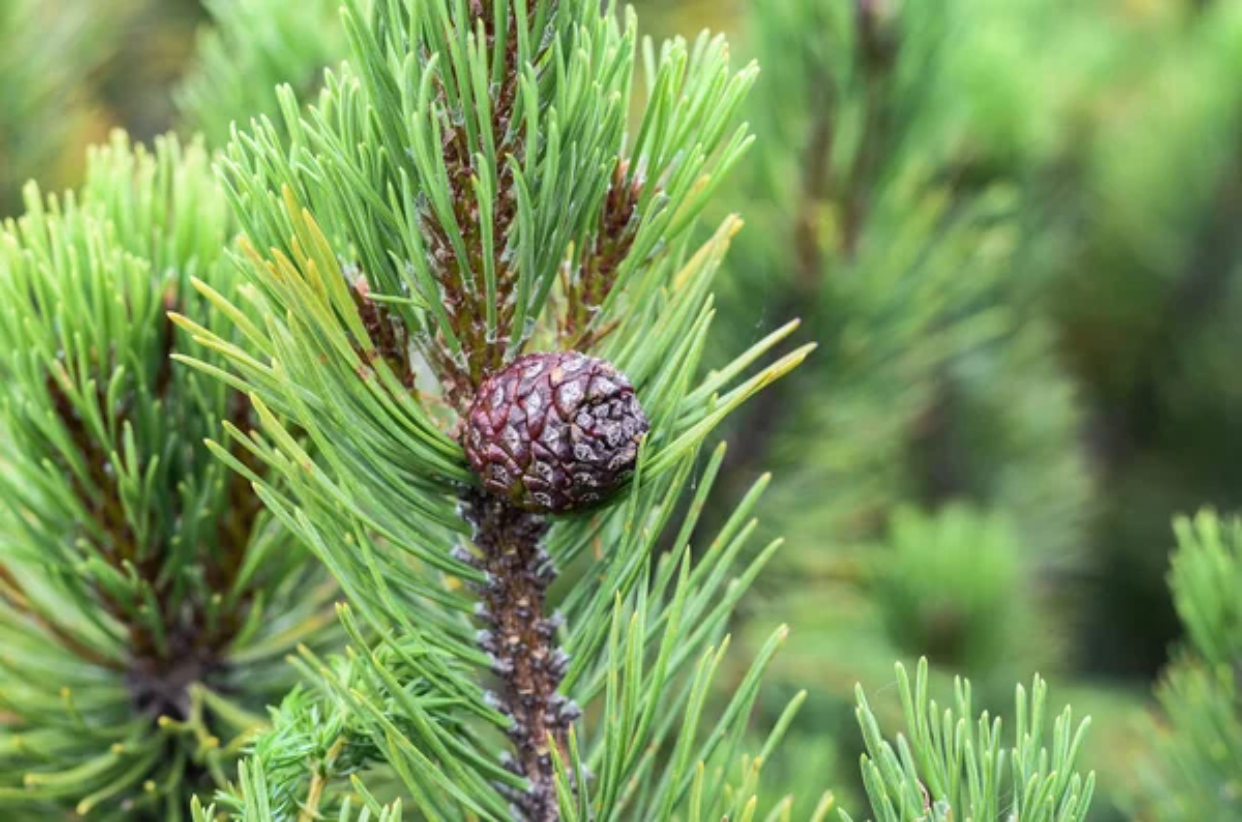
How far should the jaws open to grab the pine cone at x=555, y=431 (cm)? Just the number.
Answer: 3
